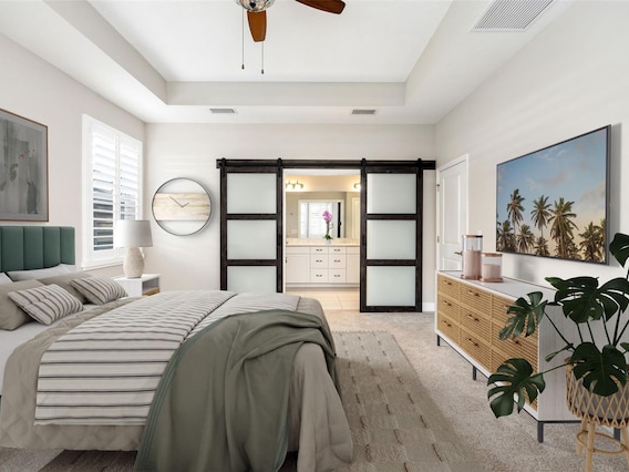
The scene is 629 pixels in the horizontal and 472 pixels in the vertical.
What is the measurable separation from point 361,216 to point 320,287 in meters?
2.43

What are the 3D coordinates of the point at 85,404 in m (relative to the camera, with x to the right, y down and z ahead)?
(-1.08, 0.80, 1.82)

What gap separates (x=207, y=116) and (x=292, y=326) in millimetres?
3704

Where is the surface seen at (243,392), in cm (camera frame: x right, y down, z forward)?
(-34, 74, 180)

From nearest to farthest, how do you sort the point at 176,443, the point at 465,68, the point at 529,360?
the point at 176,443 → the point at 529,360 → the point at 465,68

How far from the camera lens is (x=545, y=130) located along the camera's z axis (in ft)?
9.02

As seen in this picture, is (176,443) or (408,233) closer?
(176,443)

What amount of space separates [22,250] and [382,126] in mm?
4236

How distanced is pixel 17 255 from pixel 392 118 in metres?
4.17

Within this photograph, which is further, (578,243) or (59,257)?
(59,257)

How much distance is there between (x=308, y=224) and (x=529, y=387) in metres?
6.21

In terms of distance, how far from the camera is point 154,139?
5272 millimetres

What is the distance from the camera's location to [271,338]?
198 cm

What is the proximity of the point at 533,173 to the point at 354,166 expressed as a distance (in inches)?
106

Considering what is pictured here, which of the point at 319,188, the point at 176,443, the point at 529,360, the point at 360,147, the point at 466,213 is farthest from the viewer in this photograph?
the point at 319,188

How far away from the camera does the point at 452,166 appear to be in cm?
462

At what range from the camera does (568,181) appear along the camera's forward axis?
243cm

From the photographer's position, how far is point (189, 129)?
528cm

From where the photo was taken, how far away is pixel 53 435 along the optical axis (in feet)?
6.13

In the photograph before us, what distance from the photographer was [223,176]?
5.23 meters

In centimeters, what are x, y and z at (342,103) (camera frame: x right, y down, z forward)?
(34, -157, 450)

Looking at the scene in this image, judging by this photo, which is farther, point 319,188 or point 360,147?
point 319,188

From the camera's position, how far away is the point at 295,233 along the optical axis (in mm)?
7709
